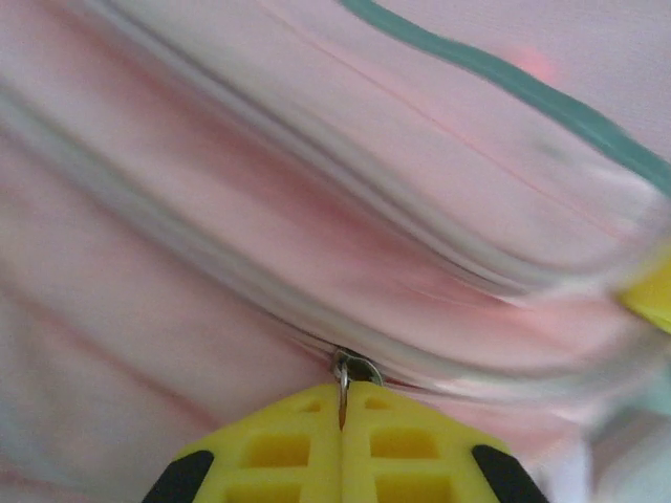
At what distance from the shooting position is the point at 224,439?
0.220 feet

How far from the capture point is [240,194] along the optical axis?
0.137m

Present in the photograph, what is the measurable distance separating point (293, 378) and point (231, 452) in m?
0.089

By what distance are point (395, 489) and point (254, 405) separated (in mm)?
101

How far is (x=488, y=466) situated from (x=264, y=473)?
3.2 cm

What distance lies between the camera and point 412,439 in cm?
7.2

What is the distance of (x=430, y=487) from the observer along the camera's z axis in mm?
60

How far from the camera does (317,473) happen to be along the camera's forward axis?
58 mm

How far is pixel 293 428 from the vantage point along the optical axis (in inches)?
2.82

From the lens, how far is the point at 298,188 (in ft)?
0.457

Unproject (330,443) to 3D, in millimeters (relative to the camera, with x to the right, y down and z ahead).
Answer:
(-1, 31, 65)

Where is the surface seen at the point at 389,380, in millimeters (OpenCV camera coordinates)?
(19, 47, 148)

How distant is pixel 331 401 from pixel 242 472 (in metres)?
0.025

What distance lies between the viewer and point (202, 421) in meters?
0.151

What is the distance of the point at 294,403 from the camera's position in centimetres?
8.0

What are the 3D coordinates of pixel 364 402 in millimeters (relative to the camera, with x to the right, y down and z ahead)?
(6, 30, 81)

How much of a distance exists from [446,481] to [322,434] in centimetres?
2.1
